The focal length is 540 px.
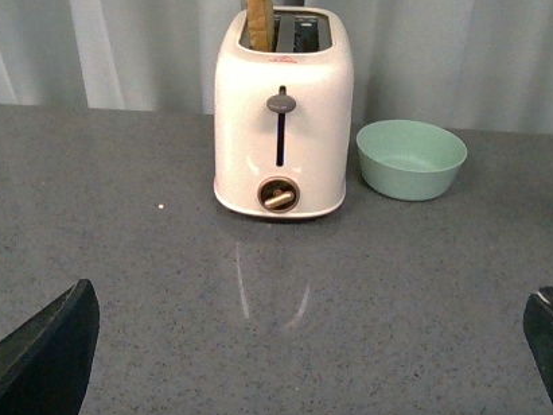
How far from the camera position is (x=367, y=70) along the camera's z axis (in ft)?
2.316

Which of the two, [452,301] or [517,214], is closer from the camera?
[452,301]

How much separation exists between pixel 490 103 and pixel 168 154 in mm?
438

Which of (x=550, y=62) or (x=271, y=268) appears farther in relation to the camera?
(x=550, y=62)

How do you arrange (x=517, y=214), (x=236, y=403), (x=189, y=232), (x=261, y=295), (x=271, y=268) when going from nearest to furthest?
(x=236, y=403)
(x=261, y=295)
(x=271, y=268)
(x=189, y=232)
(x=517, y=214)

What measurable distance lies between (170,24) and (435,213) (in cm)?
42.4

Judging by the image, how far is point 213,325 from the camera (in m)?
0.427

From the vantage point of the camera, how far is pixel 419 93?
71.5 cm

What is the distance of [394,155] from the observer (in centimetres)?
66.4

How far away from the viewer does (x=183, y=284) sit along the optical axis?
465 mm

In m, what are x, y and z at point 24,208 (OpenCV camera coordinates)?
(-0.267, 0.001, 0.560)

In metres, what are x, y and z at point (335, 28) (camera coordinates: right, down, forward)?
(0.062, -0.186, 0.557)

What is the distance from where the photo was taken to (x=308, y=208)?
520 millimetres

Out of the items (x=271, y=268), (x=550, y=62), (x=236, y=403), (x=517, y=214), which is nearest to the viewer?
(x=236, y=403)

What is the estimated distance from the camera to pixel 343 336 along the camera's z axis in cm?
42.2

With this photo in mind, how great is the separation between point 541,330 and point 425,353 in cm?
33.3

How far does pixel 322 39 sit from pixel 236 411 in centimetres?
35.7

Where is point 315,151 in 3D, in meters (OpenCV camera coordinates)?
(0.035, -0.051, 0.488)

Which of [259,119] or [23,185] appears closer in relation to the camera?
[259,119]

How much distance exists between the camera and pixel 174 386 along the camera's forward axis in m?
0.378

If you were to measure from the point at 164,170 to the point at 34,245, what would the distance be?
18.0cm

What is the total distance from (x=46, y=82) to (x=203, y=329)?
520 mm

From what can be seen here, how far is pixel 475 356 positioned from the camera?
0.411 metres
